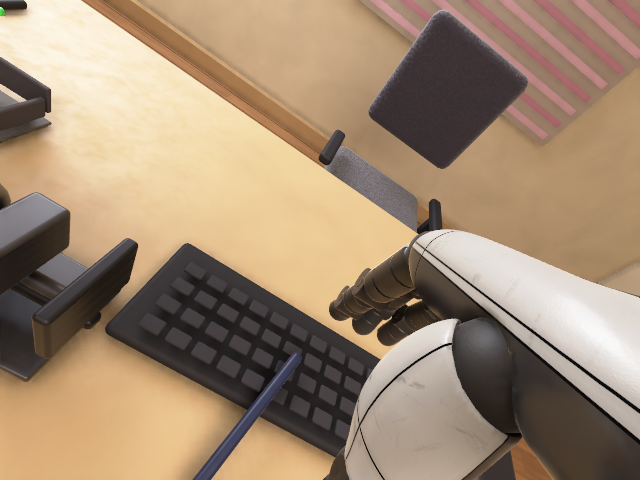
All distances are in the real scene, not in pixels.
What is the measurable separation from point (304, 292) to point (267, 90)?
2215 millimetres

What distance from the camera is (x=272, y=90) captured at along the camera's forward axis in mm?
2372

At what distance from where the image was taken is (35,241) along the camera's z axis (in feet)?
0.88

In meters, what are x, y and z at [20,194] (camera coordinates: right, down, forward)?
(-0.373, -0.057, 0.404)

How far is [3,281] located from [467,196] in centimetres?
263.8

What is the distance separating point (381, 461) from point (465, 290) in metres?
0.06

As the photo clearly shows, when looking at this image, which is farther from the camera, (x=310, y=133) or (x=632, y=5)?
(x=310, y=133)

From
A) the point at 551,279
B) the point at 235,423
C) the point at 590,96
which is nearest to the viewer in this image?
the point at 551,279

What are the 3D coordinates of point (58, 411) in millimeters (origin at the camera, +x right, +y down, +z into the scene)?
(-242, 159, 301)

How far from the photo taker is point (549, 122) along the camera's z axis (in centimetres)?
201.9

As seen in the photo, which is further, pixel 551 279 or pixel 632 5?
pixel 632 5

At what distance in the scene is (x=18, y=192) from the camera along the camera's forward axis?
15.93 inches

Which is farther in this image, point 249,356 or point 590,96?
point 590,96

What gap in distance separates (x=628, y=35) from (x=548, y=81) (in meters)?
0.37

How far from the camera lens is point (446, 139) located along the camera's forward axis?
1348mm

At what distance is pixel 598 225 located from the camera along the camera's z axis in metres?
2.36

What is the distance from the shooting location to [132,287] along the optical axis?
405 millimetres

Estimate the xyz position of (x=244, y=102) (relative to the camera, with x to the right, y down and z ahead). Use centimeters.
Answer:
(-55.4, -100.8, 237.9)

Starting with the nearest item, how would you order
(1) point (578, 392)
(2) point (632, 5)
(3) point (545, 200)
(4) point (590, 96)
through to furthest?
1. (1) point (578, 392)
2. (2) point (632, 5)
3. (4) point (590, 96)
4. (3) point (545, 200)

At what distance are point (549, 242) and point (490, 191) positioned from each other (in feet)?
2.16

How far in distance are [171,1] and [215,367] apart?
8.769 ft

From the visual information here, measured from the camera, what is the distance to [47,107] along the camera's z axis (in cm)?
46.4

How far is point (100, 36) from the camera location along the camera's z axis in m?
0.69
